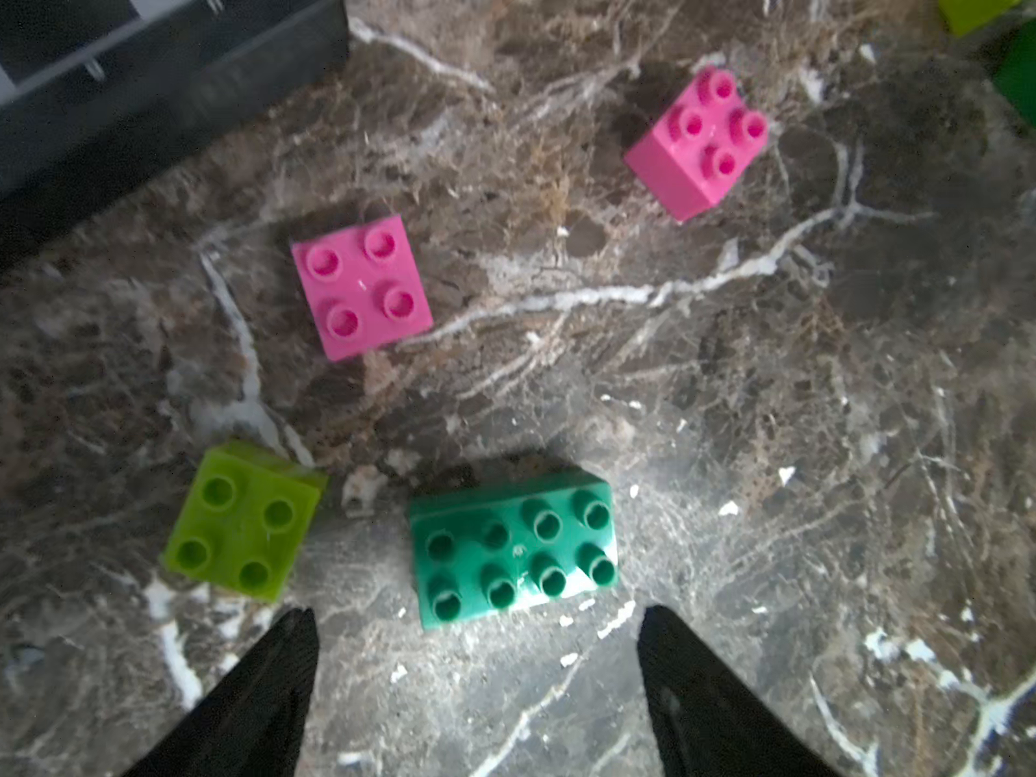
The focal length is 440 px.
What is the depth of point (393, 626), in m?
0.146
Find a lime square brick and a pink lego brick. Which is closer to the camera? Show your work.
Lime square brick: at (254, 496), depth ≈ 11.9 cm
Pink lego brick: at (704, 141), depth ≈ 14.4 cm
Compare the depths: 11.9 < 14.4
Closer to the camera: lime square brick
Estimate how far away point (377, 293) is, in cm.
12.5
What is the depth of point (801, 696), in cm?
17.5
